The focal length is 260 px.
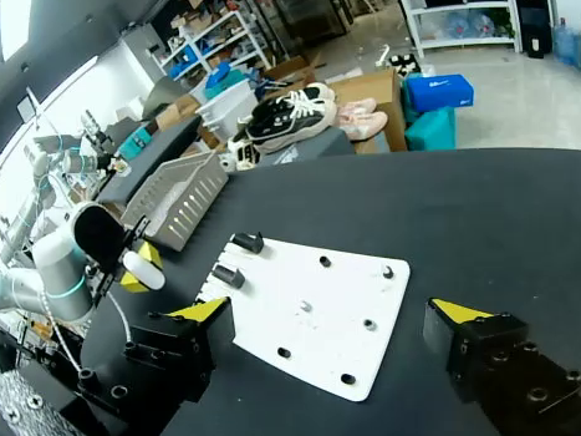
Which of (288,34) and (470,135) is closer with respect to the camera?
(470,135)

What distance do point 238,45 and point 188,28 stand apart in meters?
0.98

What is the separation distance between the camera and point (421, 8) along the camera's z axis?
1.85 m

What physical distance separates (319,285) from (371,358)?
0.11 metres

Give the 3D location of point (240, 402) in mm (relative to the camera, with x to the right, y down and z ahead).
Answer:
(-69, 224, 259)

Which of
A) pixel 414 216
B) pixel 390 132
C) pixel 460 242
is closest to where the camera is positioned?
pixel 460 242

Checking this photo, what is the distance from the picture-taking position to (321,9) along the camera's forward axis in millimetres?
3579

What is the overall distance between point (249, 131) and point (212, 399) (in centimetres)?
75.0

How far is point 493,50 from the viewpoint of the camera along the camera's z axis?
1712 millimetres

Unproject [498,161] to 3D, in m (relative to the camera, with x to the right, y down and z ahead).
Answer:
(0.286, -0.078, 0.275)

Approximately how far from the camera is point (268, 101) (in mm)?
861

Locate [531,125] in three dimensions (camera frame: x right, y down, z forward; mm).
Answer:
(1478, -574, 1036)

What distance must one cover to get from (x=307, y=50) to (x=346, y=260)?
480.9 cm

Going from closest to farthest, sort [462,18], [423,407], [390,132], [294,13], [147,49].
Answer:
[423,407]
[390,132]
[462,18]
[294,13]
[147,49]

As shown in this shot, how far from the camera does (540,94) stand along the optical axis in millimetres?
1106

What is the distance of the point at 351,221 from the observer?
0.35 metres

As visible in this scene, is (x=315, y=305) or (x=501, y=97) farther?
(x=501, y=97)

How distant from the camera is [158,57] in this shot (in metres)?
3.96

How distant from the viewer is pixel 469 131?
127.8cm

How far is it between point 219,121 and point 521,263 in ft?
6.00

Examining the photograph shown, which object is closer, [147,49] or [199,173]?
[199,173]

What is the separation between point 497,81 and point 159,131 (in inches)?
121.82

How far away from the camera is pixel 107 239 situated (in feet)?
1.03
